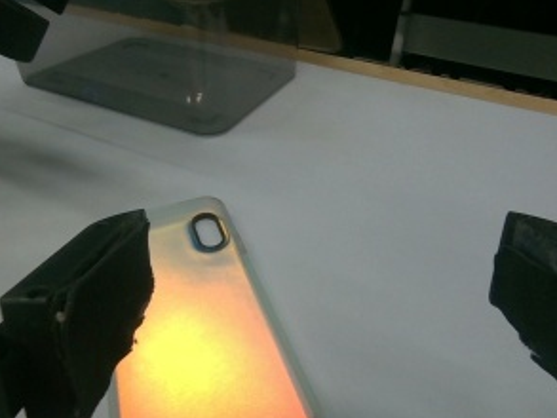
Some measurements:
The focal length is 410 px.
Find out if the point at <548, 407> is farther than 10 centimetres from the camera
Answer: Yep.
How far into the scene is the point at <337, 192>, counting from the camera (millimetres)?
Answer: 274 millimetres.
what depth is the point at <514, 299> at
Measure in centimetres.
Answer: 8.4 centimetres.
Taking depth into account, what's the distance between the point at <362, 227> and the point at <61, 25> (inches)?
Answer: 11.0 inches.
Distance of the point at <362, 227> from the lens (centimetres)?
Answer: 24.9 centimetres.
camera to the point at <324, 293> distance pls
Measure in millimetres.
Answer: 209 millimetres.
